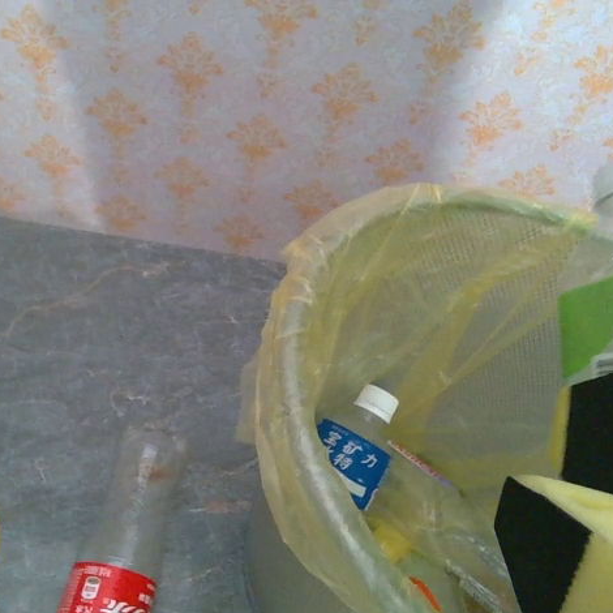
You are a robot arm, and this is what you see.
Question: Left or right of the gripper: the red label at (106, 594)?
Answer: Left.

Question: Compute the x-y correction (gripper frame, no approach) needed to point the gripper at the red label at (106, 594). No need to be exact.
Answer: 9 centimetres left and 24 centimetres down.

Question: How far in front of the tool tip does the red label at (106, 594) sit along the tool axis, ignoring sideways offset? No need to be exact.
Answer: 15 centimetres.

